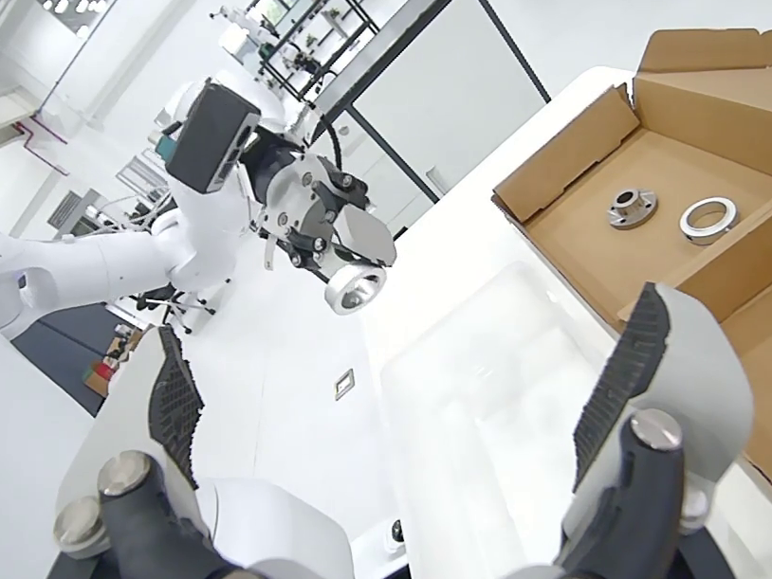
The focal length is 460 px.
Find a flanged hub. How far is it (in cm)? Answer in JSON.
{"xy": [633, 206], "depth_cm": 50.2}
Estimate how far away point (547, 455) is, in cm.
41.2
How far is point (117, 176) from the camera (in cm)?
527.3
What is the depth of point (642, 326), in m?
0.094
